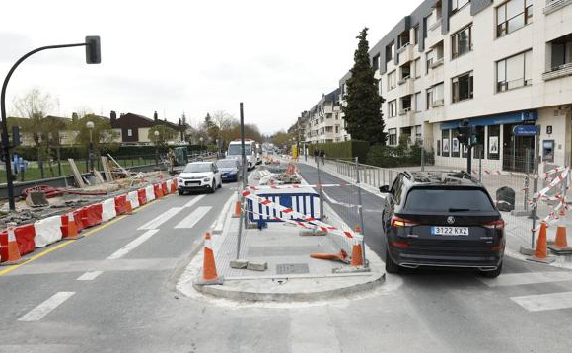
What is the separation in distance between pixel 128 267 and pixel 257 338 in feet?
12.8

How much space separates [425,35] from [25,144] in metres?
35.4

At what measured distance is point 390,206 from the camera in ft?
24.9

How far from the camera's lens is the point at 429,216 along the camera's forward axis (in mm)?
6102

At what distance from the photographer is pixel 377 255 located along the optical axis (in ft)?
26.4

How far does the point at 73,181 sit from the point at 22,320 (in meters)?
20.4

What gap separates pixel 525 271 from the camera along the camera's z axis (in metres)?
7.16

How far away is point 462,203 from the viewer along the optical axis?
621 cm

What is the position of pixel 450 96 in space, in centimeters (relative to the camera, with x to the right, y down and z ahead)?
(1194, -584, 3144)

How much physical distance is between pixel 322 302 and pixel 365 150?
3294 centimetres

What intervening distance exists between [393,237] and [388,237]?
13.7 inches

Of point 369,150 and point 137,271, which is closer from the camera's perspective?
point 137,271

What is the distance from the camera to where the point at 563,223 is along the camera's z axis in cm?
847

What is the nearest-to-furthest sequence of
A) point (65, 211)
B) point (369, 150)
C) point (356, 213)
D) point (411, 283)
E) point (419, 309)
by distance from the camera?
point (419, 309), point (411, 283), point (356, 213), point (65, 211), point (369, 150)

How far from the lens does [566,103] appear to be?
18787 millimetres

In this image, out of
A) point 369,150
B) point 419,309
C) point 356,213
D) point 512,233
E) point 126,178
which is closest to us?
point 419,309

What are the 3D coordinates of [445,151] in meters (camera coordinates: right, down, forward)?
(12.51, -1.97, 33.98)

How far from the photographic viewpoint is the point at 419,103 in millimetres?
39167

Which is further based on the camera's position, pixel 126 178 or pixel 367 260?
pixel 126 178

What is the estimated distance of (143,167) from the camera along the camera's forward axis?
36.6m

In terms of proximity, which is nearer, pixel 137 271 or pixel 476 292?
pixel 476 292

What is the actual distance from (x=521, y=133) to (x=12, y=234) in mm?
13599

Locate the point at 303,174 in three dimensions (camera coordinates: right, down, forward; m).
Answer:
(1.28, -0.18, 32.19)
